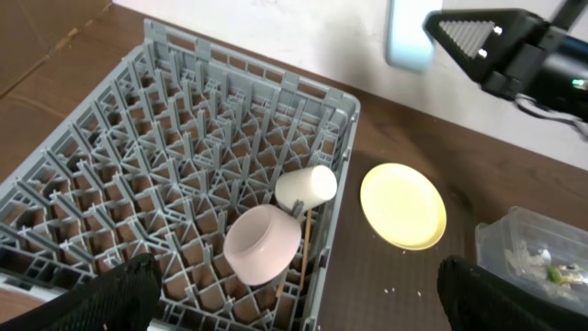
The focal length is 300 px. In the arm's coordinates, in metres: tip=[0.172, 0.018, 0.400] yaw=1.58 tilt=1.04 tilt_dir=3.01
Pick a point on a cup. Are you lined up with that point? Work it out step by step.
Cup: pixel (262, 240)
Going straight down, the gripper lands: below the image
Offset right in the image: about 0.024 m
Offset up in the image: about 0.107 m
Image right, in the arm's axes = (cos(yaw), sin(yaw)) = (cos(1.58), sin(1.58)) = (-0.009, 1.000)
Image up, in the arm's axes = (-sin(yaw), cos(yaw)) = (-1.000, -0.009)
Move = offset right * image right + offset up * image up = 0.024 * (-0.009, 1.000) + 0.107 * (-1.000, -0.009) = (-0.107, 0.023) m
New position = tip + move = (0.172, 0.018) + (-0.107, 0.023) = (0.065, 0.041) m
Length of the move = sqrt((-0.107)^2 + 0.023^2) = 0.109 m
Lined up (within 0.02 m)? 0.109 >= 0.02, so no
